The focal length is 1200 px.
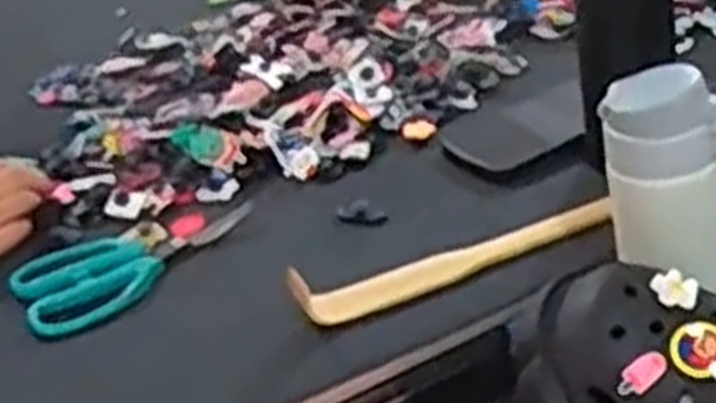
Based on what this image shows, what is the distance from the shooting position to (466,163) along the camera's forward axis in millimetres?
839

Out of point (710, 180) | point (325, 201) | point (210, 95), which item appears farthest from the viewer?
point (210, 95)

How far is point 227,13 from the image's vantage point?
1.168 metres

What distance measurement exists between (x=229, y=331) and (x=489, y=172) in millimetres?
229

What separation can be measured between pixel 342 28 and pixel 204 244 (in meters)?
0.348

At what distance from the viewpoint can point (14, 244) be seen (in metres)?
0.835

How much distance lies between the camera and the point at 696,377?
55.7 centimetres

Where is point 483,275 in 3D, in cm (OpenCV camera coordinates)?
(7.4, 4.3, 70.9)

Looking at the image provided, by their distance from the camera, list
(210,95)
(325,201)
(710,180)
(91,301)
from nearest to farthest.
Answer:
(710,180)
(91,301)
(325,201)
(210,95)

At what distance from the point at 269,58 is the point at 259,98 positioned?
0.075 meters

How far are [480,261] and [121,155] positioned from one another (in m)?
0.326

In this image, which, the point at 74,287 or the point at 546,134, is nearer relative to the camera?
the point at 74,287

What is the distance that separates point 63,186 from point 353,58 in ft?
0.857

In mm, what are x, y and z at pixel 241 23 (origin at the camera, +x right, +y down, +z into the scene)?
(-109, -168, 1141)

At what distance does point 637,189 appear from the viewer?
2.111 feet

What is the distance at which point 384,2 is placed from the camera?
109.8 centimetres

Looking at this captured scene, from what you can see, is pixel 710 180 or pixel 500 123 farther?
pixel 500 123

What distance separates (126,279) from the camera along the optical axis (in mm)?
764

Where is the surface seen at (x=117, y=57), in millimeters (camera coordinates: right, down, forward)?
(-216, -131, 1106)

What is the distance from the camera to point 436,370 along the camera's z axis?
2.222 ft

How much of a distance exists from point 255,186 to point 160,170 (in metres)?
0.072

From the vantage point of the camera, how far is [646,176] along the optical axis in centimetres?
63.8

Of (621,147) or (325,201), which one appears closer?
(621,147)
